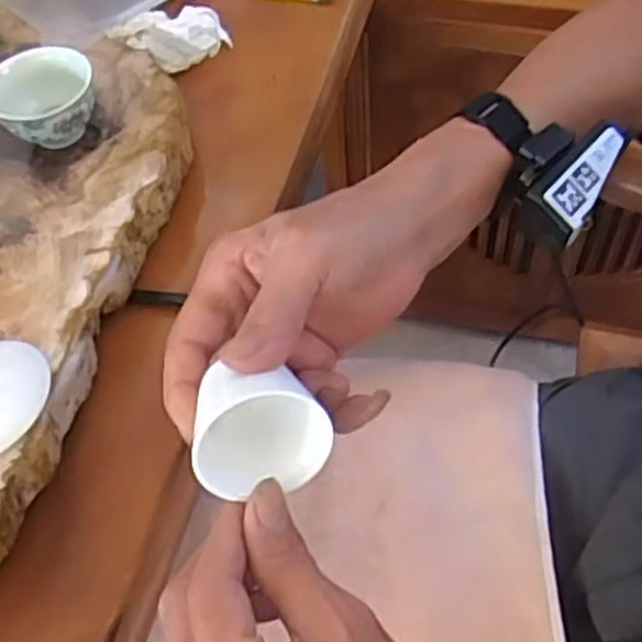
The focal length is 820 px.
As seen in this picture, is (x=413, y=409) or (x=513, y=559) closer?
(x=513, y=559)

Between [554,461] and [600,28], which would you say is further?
[554,461]

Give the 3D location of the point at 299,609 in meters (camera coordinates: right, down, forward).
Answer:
(-0.008, 0.106, 0.306)

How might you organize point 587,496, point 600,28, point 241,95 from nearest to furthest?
point 600,28 → point 587,496 → point 241,95

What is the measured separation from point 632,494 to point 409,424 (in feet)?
0.537

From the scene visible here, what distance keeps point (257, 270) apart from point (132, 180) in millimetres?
214

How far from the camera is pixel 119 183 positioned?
0.544m

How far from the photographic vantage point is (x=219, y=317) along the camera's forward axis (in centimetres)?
36.0

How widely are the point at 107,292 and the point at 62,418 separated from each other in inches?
3.11

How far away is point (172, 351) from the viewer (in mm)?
354

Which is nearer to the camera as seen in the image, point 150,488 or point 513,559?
point 150,488

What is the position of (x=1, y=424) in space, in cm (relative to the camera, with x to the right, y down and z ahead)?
(-16.6, 5.4, 43.5)

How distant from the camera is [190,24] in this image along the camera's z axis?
65.3 centimetres

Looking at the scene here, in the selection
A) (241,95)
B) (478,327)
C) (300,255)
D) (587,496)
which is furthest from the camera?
(478,327)

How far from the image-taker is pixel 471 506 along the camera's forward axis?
572 mm

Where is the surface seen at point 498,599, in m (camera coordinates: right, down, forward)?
(0.115, 0.179, 0.532)

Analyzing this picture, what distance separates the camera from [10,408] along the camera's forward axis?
1.448 ft

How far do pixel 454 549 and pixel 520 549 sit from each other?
44 mm

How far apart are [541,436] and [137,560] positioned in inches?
11.35

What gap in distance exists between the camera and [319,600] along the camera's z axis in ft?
0.999

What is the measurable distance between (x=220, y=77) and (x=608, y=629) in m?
0.499

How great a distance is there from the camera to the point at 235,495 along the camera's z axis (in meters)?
0.333

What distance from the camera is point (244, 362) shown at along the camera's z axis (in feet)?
1.039
